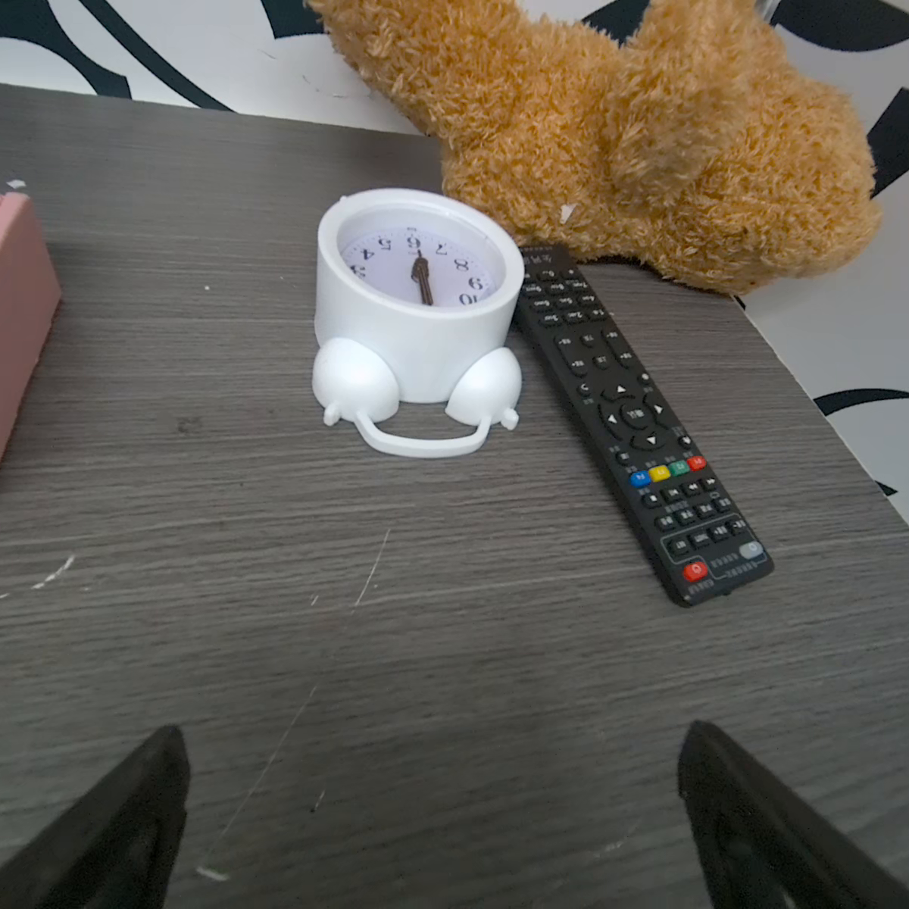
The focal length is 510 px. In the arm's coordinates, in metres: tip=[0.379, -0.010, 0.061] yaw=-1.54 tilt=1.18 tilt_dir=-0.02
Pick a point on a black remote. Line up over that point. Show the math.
Black remote: pixel (632, 418)
Going straight down, the gripper lands at: (420, 801)
Gap right in the image ≈ 0.083 m
Gap up in the image ≈ 0.130 m
Image right, in the arm's axes = (cos(yaw), sin(yaw)) = (cos(-1.54), sin(-1.54)) = (0.031, -1.000)
Image up, in the arm's axes = (-sin(yaw), cos(yaw)) = (1.000, 0.031)
Move = gap right × image right + gap up × image up = 0.083 × (0.031, -1.000) + 0.130 × (1.000, 0.031) = (0.133, -0.079) m
Goal = tip + move = (0.379, -0.010) + (0.133, -0.079) = (0.512, -0.089) m
Distance to move = √(0.133² + (-0.079)²) = 0.155 m
Lined up to begin with (within 0.02 m)? 0.155 ≥ 0.02, so no
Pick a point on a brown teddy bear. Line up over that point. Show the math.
Brown teddy bear: pixel (610, 126)
Going straight down, the gripper lands at: (420, 801)
Gap right in the image ≈ 0.068 m
Gap up in the image ≈ 0.234 m
Image right, in the arm's axes = (cos(yaw), sin(yaw)) = (cos(-1.54), sin(-1.54)) = (0.031, -1.000)
Image up, in the arm's axes = (-sin(yaw), cos(yaw)) = (1.000, 0.031)
Move = gap right × image right + gap up × image up = 0.068 × (0.031, -1.000) + 0.234 × (1.000, 0.031) = (0.236, -0.061) m
Goal = tip + move = (0.379, -0.010) + (0.236, -0.061) = (0.615, -0.071) m
Distance to move = √(0.236² + (-0.061)²) = 0.244 m
Lined up to begin with (within 0.02 m)? 0.244 ≥ 0.02, so no
